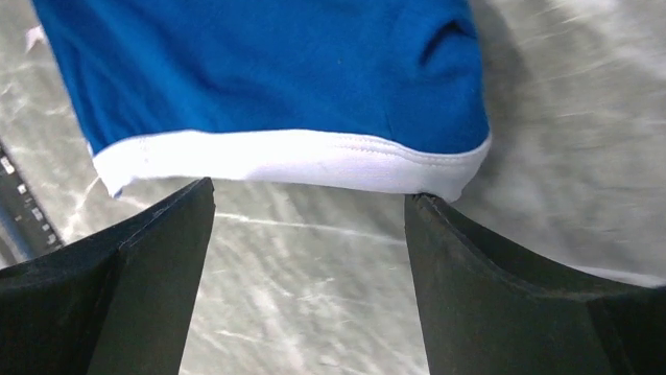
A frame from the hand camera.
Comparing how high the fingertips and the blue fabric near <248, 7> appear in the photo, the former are lower.
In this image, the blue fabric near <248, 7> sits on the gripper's left.
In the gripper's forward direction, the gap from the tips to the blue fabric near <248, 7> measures 4.5 centimeters.
